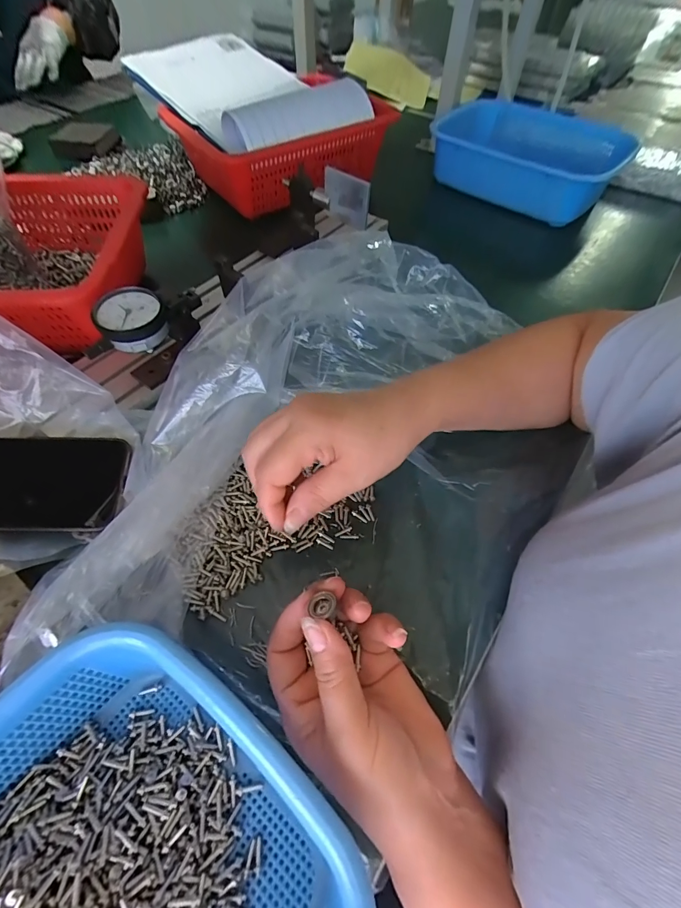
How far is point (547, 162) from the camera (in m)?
0.577
